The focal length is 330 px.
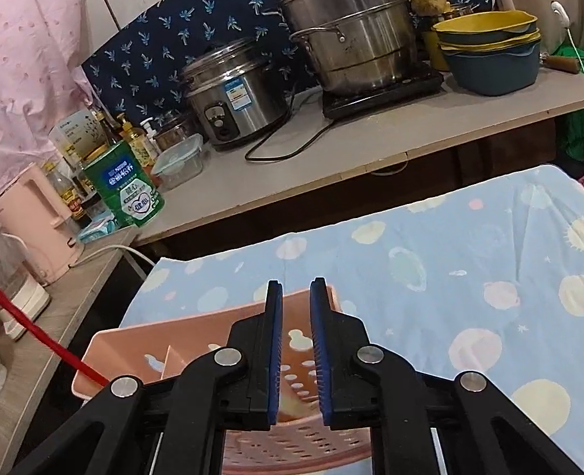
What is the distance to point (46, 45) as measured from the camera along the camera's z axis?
761mm

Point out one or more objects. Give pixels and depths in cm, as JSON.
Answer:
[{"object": "holder", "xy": [162, 348], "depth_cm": 21.9}]

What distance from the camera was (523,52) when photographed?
1.435ft

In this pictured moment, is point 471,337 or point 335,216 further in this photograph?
point 335,216

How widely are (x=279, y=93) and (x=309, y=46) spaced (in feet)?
0.69

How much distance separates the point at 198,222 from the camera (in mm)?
625

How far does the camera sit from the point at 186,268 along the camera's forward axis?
20.57 inches

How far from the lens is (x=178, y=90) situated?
3.531ft

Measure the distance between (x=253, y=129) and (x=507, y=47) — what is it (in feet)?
2.05

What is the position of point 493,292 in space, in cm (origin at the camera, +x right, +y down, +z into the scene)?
(19.3, 5.7, 27.9)

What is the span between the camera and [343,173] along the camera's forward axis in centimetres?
53.8

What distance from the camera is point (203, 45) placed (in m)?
0.94

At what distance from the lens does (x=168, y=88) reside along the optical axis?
1.06m

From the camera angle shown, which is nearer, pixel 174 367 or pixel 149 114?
pixel 174 367

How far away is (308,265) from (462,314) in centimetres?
20.0

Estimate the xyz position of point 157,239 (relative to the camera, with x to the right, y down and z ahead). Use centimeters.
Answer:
(-28.2, 0.9, 66.3)

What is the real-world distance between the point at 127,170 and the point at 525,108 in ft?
2.66

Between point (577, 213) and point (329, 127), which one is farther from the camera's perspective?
point (329, 127)
